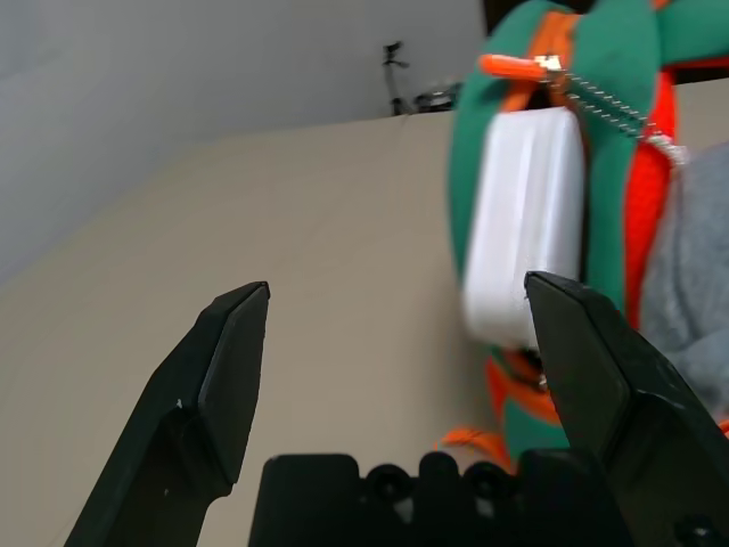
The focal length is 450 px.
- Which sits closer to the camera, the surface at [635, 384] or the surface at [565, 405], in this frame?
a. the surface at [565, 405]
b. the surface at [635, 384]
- b. the surface at [635, 384]
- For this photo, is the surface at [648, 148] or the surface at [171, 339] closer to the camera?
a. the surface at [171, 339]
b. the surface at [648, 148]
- b. the surface at [648, 148]
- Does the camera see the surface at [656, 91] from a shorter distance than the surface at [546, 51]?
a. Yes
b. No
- a. Yes
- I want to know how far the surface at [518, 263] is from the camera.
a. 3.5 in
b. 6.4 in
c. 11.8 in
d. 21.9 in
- b. 6.4 in
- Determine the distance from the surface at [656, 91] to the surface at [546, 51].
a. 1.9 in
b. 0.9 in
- a. 1.9 in
